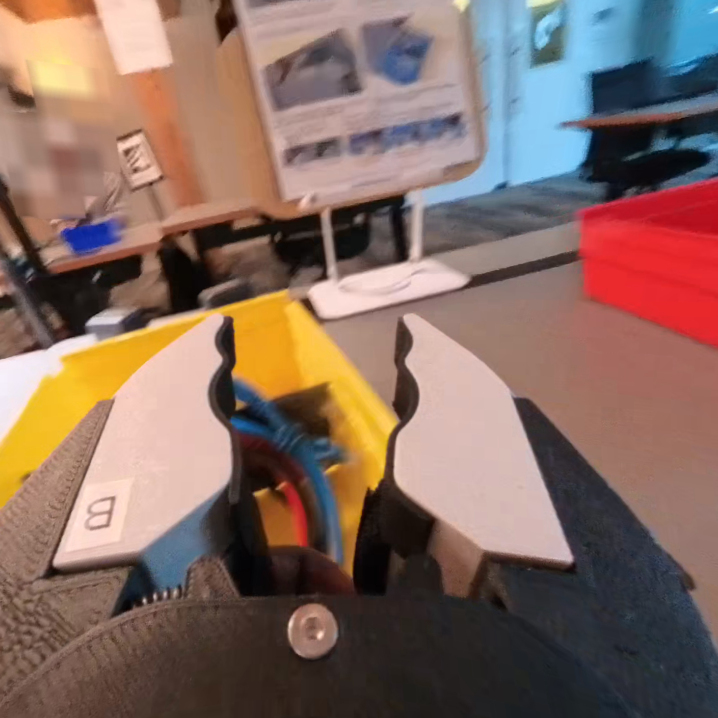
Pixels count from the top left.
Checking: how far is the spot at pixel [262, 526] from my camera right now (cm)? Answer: Somewhere near 24.3cm.
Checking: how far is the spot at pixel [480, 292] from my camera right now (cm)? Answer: Somewhere near 58.5cm.
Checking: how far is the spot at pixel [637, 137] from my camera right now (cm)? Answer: Somewhere near 241.1cm.
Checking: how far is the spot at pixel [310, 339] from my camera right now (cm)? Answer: Somewhere near 31.4cm.
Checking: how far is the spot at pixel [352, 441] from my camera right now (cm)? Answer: Somewhere near 24.9cm.
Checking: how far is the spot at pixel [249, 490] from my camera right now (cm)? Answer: Somewhere near 24.4cm.
